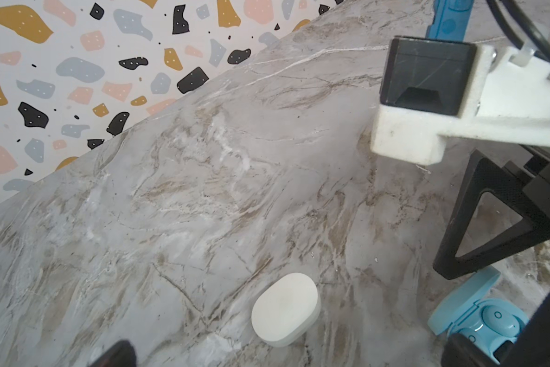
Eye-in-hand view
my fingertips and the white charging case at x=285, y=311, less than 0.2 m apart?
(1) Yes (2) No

(1)

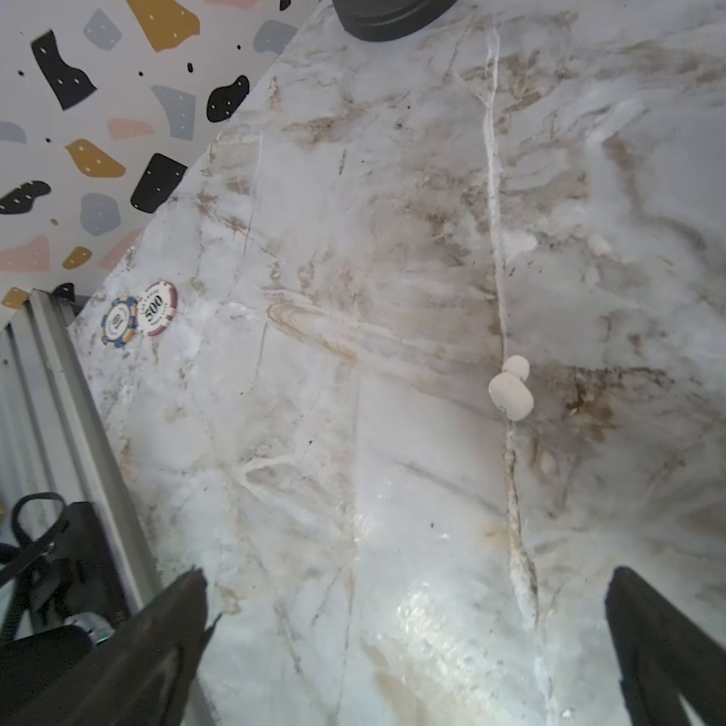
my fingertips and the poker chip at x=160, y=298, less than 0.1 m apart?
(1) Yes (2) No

(2)

